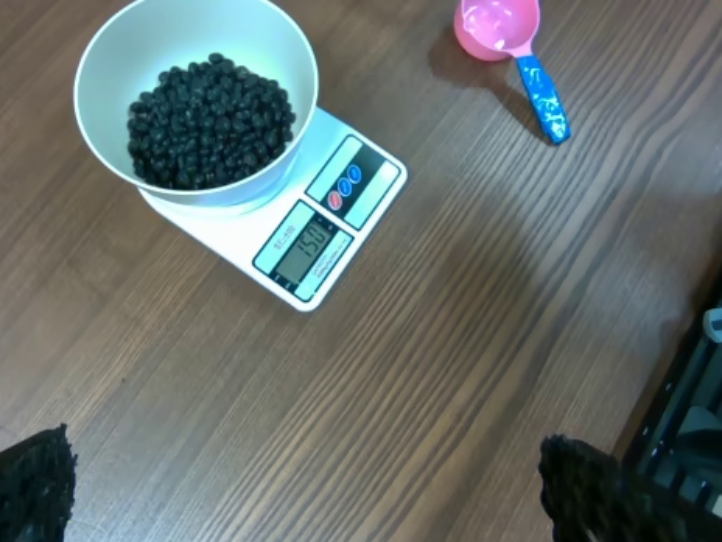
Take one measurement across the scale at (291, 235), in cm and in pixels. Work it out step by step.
Physical size ≈ 15.0 cm
Edge pixels: (225, 257), (326, 113)
Size in the image = √((326 - 225)² + (257 - 113)²) = 176 px
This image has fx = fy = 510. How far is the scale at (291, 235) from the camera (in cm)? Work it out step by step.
Distance from the camera = focal length · physical size / size in the image = 510 · 15.0 / 176 = 43.5 cm
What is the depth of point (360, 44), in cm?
47.6
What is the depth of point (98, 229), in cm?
42.7
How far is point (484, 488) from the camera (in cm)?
38.1
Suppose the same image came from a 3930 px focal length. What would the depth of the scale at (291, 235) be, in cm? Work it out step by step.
Distance from the camera = focal length · physical size / size in the image = 3930 · 15.0 / 176 = 334.9 cm
